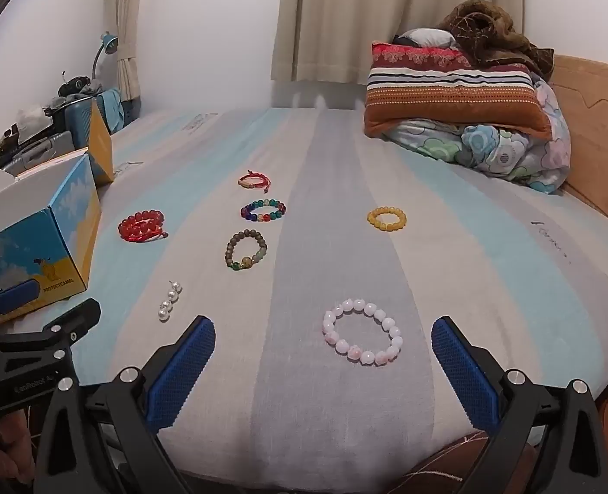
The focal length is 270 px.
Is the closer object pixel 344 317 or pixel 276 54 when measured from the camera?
pixel 344 317

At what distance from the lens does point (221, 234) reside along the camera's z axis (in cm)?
35.3

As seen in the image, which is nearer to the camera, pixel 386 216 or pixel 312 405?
pixel 312 405

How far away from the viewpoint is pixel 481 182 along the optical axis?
1.991 feet

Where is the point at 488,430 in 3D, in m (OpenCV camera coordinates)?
(0.052, 0.054, 0.049)

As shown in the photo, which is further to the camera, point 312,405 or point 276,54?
point 276,54

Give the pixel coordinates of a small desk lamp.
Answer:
(109,44)

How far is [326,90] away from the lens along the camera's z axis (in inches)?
46.29

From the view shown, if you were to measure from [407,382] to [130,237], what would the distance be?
15.48 inches

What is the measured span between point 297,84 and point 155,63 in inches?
33.26

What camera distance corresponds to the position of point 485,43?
56.7 centimetres

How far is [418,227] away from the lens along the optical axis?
1.267 ft

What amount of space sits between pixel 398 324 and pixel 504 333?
0.127 meters

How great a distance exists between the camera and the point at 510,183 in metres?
0.633

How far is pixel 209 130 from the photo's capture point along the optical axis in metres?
0.943

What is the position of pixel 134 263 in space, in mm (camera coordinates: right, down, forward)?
(-222, 22, 296)

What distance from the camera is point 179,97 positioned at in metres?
1.191

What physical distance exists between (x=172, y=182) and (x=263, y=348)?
451 millimetres
